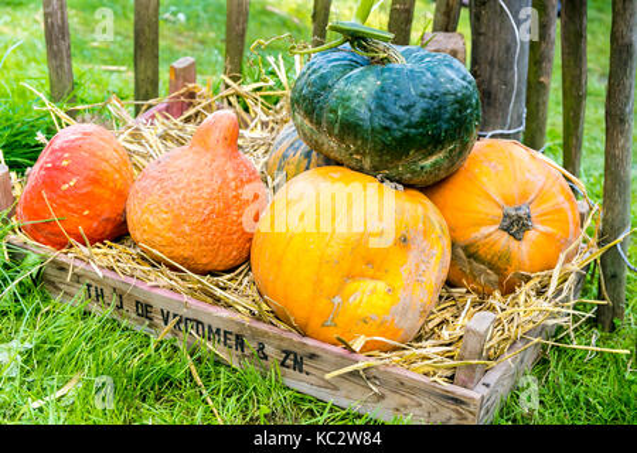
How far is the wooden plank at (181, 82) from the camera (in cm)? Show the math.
Endpoints: (183, 56), (180, 115)
Real span ≈ 36.7 cm
Apparent span = √((183 − 180)² + (115 − 56)²) = 59 px
Focal length ≈ 610 px
Depth = focal length × real span / apparent span = 610 × 36.7 / 59 = 379.4 cm
